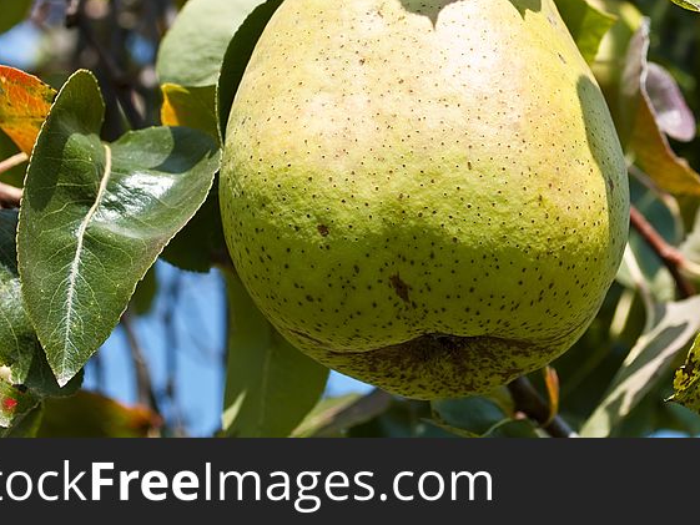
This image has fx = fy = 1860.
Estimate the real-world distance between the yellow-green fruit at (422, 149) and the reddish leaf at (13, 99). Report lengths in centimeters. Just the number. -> 11.0
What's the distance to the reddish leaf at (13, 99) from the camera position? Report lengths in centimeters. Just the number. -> 40.5
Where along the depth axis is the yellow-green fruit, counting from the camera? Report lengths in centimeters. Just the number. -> 34.4
